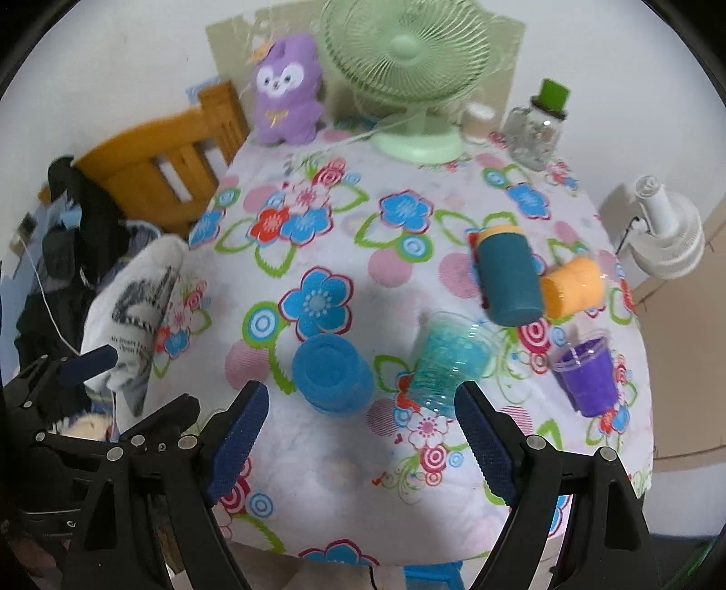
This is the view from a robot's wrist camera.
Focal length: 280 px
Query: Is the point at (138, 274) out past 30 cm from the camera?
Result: yes
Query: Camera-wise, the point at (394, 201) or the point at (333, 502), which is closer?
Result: the point at (333, 502)
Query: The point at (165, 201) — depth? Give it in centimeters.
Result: 64.5 cm
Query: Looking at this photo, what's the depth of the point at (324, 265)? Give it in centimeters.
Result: 33.4 cm
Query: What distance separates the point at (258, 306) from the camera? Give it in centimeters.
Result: 31.5 cm
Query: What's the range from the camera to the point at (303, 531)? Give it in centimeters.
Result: 20.9 cm
